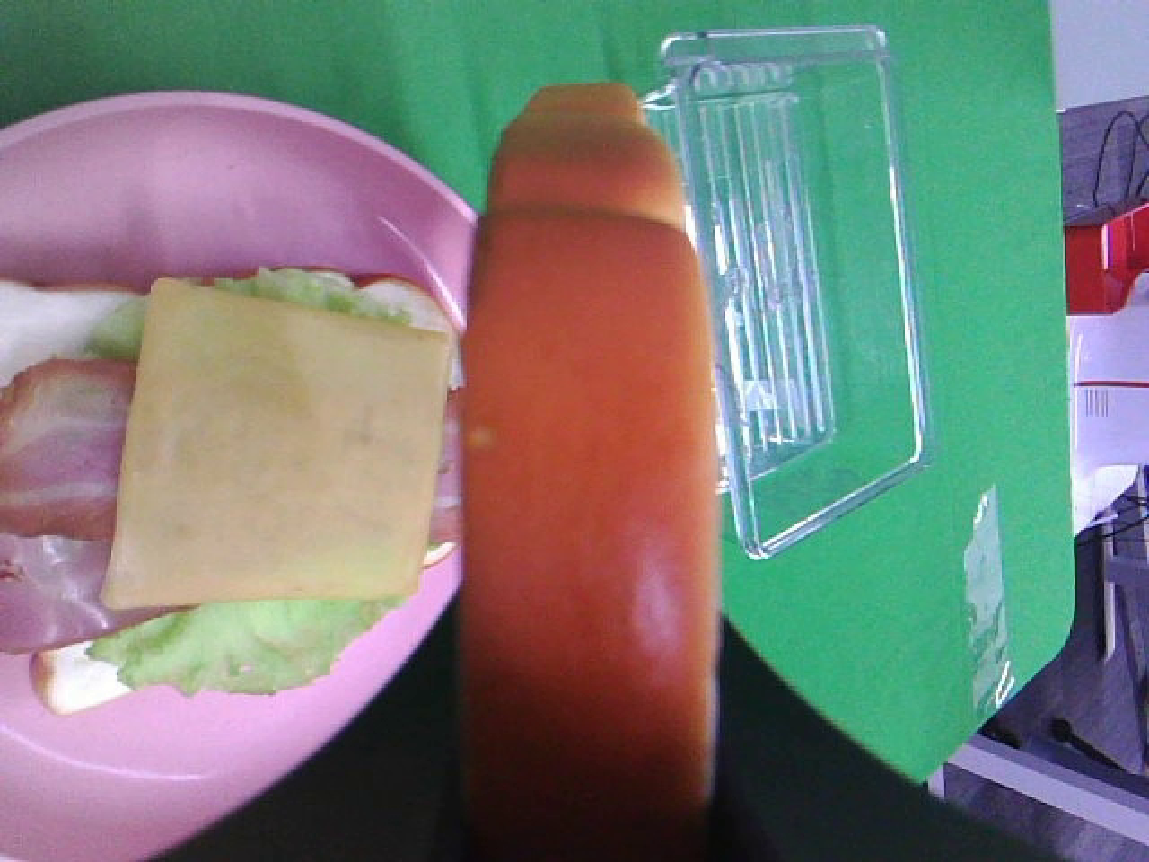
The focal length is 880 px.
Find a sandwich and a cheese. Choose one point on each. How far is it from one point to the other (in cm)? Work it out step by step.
Sandwich: pixel (228, 466), depth ~ 23.5 cm
Cheese: pixel (280, 466), depth ~ 24.4 cm
Gap across the image ~ 1.1 cm
Depth gap = 24.4 - 23.5 = 0.9 cm
Straight-line distance = sqrt(gap across the image**2 + depth gap**2) = sqrt(1.1**2 + 0.9**2) = 1.4 cm
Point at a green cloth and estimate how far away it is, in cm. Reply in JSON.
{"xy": [880, 618], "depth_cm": 49.7}
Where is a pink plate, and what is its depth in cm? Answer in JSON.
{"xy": [133, 189], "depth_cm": 23.3}
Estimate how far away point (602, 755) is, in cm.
6.6
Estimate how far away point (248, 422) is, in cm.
23.8
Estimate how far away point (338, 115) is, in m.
0.280
